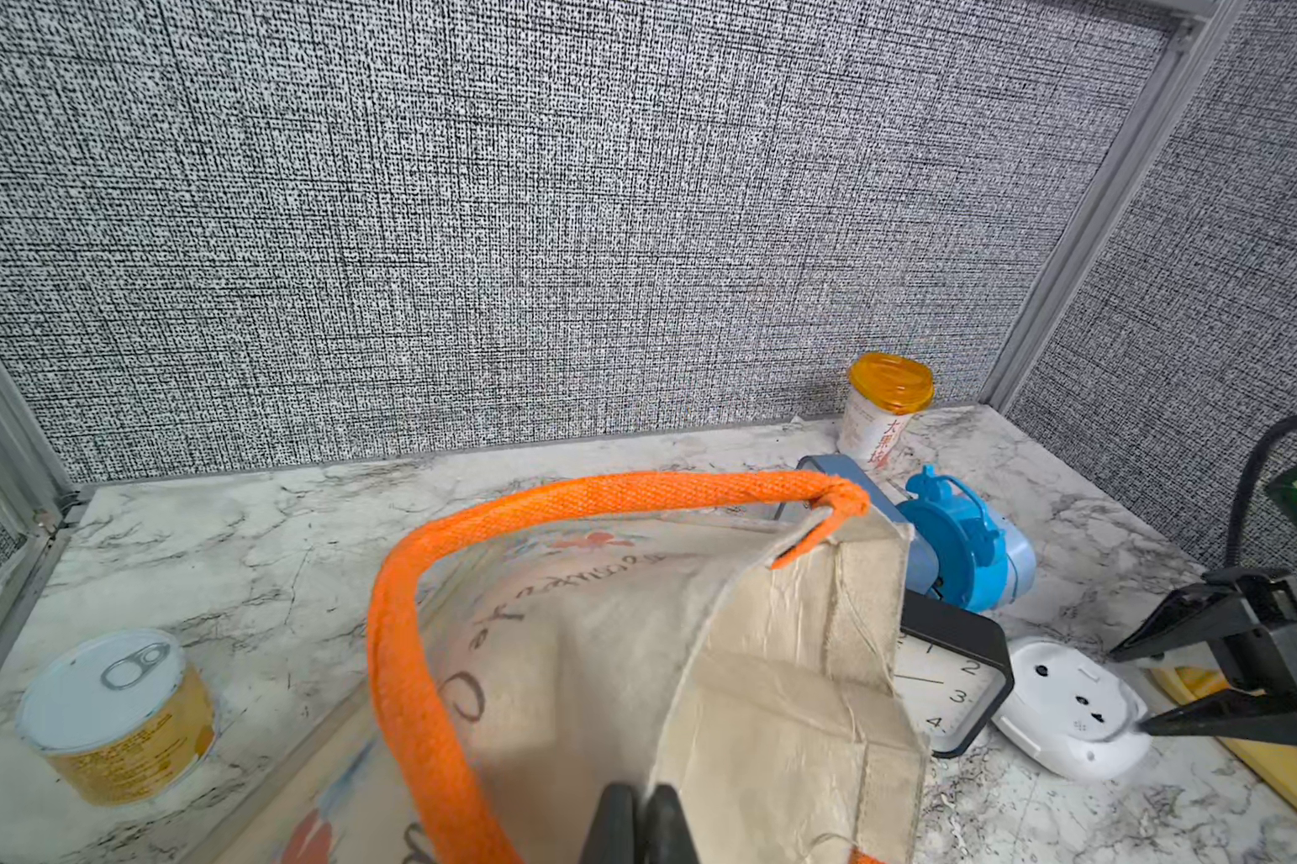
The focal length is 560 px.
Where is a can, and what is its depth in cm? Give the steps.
Location: (114, 715)
Opposite edges: (66, 652), (179, 777)
Apparent span = √((179 - 66)² + (777 - 652)²) = 169 px
Actual span ≈ 9.2 cm
Depth = focal length · actual span / apparent span = 560 · 9.2 / 169 = 30.5 cm
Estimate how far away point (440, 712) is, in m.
0.106
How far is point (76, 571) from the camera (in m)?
0.439
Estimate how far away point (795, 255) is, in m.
0.649
